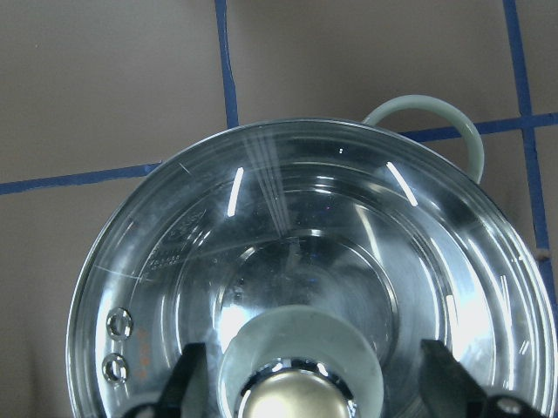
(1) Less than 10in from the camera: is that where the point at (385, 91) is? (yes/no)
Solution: No
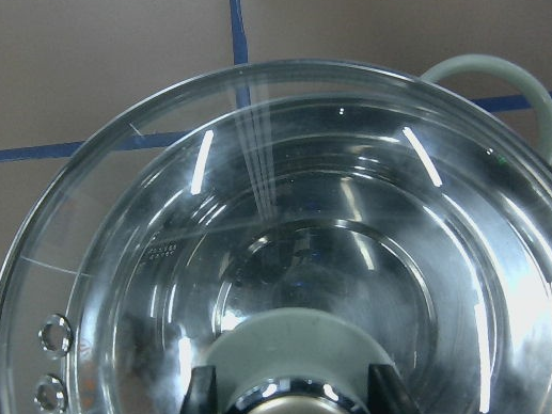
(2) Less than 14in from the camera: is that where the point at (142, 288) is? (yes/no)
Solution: Yes
